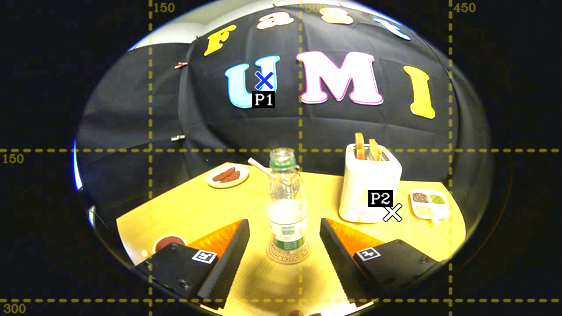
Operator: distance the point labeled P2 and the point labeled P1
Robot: 775 mm
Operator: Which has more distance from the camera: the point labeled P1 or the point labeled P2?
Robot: the point labeled P1
